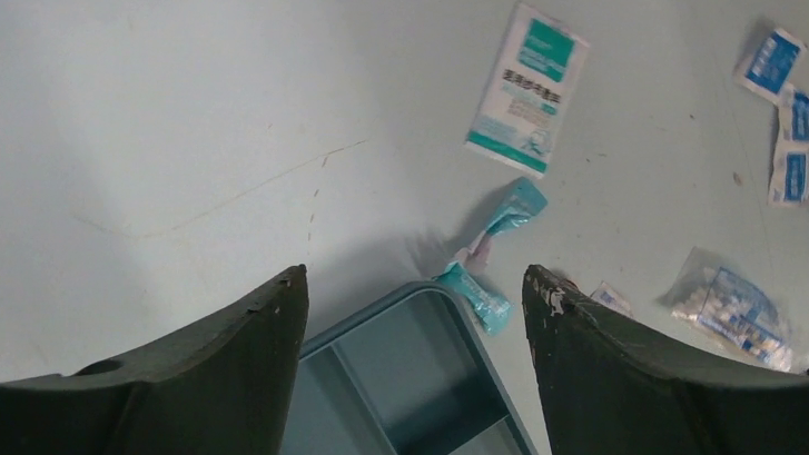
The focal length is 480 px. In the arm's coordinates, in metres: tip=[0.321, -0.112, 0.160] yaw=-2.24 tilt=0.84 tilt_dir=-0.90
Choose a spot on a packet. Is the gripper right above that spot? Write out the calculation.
Packet: at (521, 112)
Going straight down, the gripper lands at: (355, 233)
Offset right in the picture ≈ 0.110 m
Offset up in the picture ≈ 0.078 m
Picture right, in the arm's axes = (cos(yaw), sin(yaw)) = (cos(-2.24), sin(-2.24)) = (-0.620, -0.784)
Picture up, in the arm's axes = (-sin(yaw), cos(yaw)) = (0.784, -0.620)
Move = offset right · picture right + offset up · picture up = 0.110 · (-0.620, -0.784) + 0.078 · (0.784, -0.620) = (-0.007, -0.135) m
New position = tip + move = (0.321, -0.112) + (-0.007, -0.135) = (0.314, -0.247) m
Length of the move = √((-0.007)² + (-0.135)²) = 0.135 m
Lined up (within 0.02 m)? 0.135 ≥ 0.02, so no
